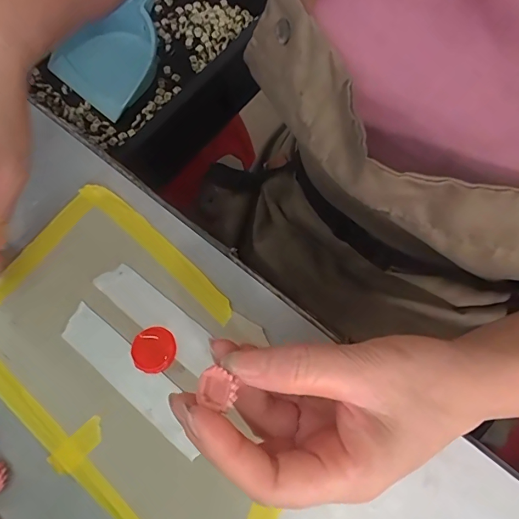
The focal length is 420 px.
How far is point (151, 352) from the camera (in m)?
0.252
